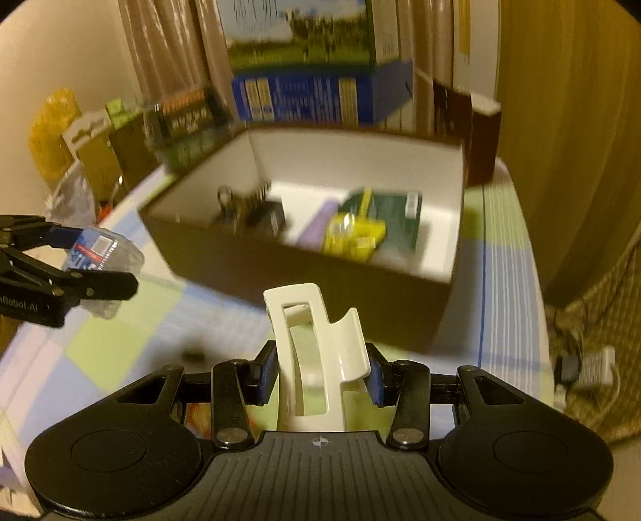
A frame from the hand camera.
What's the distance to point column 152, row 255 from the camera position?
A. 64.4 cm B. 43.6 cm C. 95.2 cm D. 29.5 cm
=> B
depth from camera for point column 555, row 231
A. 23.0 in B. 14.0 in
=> A
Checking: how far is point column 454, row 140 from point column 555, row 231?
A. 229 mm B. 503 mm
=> B
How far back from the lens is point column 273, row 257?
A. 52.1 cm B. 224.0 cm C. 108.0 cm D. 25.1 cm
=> D
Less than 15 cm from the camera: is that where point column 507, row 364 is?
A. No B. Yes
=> A
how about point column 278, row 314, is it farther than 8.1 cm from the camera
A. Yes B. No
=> A
